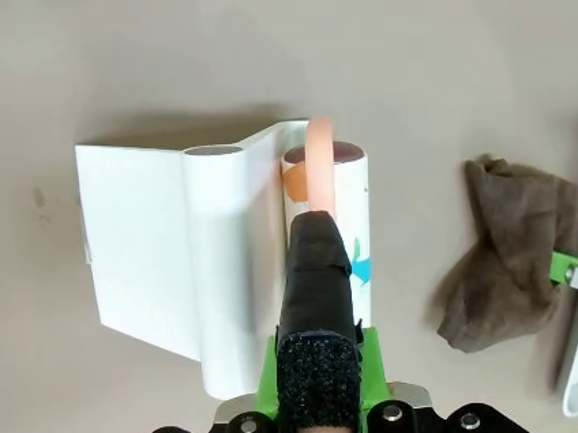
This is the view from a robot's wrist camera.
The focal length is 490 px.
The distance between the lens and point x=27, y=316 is 0.25 meters.
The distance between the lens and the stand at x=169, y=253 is 0.22 meters.
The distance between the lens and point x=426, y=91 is 0.32 meters.
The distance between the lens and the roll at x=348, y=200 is 0.21 meters.
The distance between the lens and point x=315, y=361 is 0.11 meters.
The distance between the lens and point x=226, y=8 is 0.25 meters.
